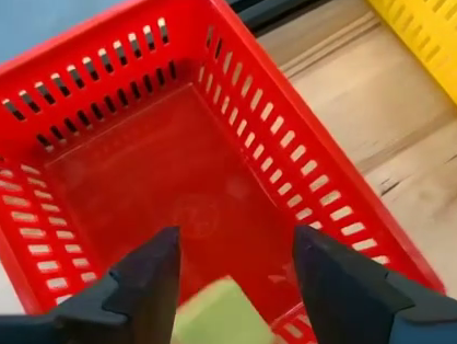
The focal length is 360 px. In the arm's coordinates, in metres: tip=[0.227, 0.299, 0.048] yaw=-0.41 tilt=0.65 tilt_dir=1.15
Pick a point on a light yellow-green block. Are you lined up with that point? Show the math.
Light yellow-green block: pixel (223, 327)
Where the gripper would land, going straight down: (229, 259)
Error right in the picture ≈ -0.005 m
Error up in the picture ≈ -0.025 m
Picture right, in the arm's axes = (cos(yaw), sin(yaw)) = (cos(-0.41), sin(-0.41)) = (0.917, -0.399)
Picture up, in the arm's axes = (-sin(yaw), cos(yaw)) = (0.399, 0.917)
Move = error right × picture right + error up × picture up = -0.005 × (0.917, -0.399) + (-0.025) × (0.399, 0.917) = (-0.015, -0.021) m
New position = tip + move = (0.227, 0.299) + (-0.015, -0.021) = (0.212, 0.278) m
Length of the move = √((-0.015)² + (-0.021)²) = 0.026 m
Lined up (within 0.02 m)? 0.026 ≥ 0.02, so no
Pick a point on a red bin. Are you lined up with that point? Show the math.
Red bin: pixel (75, 57)
Where the gripper would land, going straight down: (229, 259)
Error right in the picture ≈ -0.064 m
Error up in the picture ≈ 0.074 m
Picture right, in the arm's axes = (cos(yaw), sin(yaw)) = (cos(-0.41), sin(-0.41)) = (0.917, -0.399)
Picture up, in the arm's axes = (-sin(yaw), cos(yaw)) = (0.399, 0.917)
Move = error right × picture right + error up × picture up = -0.064 × (0.917, -0.399) + 0.074 × (0.399, 0.917) = (-0.029, 0.093) m
New position = tip + move = (0.227, 0.299) + (-0.029, 0.093) = (0.198, 0.392) m
Length of the move = √((-0.029)² + 0.093²) = 0.097 m
Lined up (within 0.02 m)? 0.097 ≥ 0.02, so no
